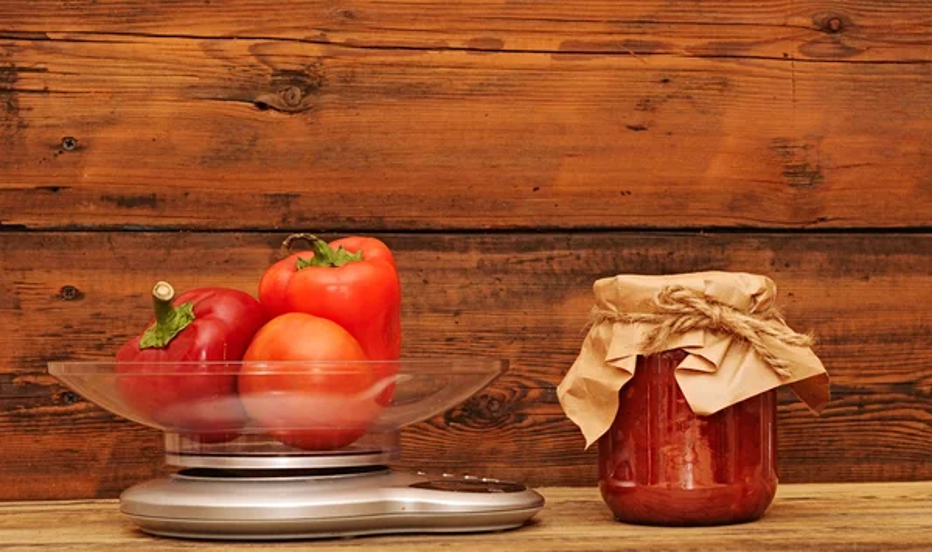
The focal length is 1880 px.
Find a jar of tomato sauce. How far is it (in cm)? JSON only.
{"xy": [688, 394], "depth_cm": 99.9}
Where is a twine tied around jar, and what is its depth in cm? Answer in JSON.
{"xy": [712, 319], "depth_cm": 99.8}
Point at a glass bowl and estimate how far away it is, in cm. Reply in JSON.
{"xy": [278, 405], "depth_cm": 98.3}
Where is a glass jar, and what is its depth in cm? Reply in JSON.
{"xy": [685, 454], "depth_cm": 100.5}
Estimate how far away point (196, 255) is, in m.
1.202
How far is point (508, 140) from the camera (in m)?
1.228
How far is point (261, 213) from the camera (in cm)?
120.6
